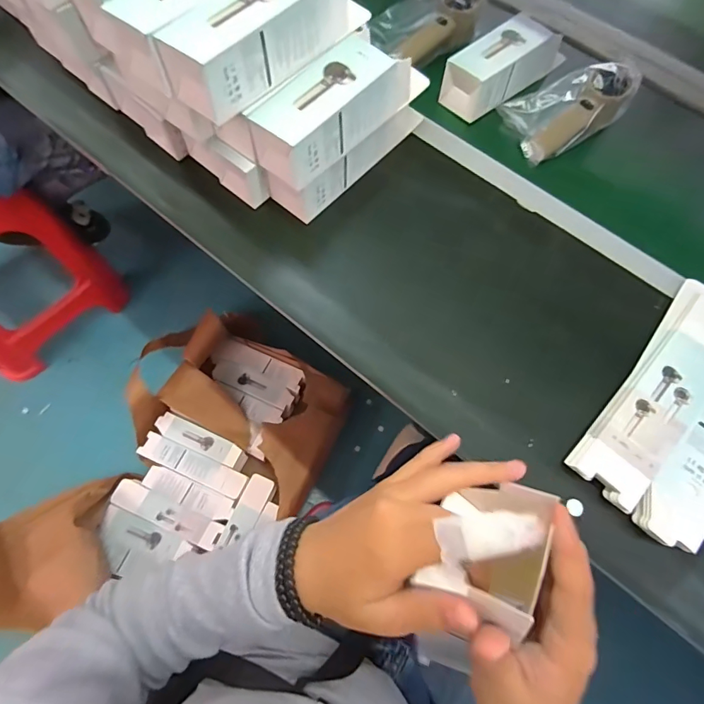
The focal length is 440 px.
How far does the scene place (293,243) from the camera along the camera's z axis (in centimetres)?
51.9

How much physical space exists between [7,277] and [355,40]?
4.407 ft

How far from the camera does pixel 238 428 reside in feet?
3.559

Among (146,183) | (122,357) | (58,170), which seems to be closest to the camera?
(146,183)

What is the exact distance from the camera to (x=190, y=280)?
1.294 metres

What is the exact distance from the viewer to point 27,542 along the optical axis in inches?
36.08

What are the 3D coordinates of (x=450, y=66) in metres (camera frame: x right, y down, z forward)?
(0.126, -0.367, 0.560)

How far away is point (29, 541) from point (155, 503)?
0.813 feet

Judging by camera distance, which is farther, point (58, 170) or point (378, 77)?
point (58, 170)

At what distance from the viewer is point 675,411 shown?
1.392ft

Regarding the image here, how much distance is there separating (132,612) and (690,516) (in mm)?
463

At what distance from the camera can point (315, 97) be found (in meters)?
0.429

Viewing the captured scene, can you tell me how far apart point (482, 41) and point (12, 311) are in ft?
4.878

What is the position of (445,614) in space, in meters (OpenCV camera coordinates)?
(0.044, 0.123, 0.205)

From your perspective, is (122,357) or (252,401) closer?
(252,401)

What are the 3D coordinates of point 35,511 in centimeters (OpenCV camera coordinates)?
(-69.6, 35.2, 96.0)

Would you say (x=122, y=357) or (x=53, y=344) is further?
(x=122, y=357)

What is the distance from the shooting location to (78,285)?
3.720ft

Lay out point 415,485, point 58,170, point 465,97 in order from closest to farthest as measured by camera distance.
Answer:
point 415,485 → point 465,97 → point 58,170

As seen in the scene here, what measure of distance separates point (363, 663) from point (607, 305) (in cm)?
45.1

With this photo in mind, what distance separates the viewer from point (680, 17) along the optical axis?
0.998 metres

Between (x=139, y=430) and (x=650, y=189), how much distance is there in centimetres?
153.1

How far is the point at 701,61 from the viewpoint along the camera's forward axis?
101.7 cm
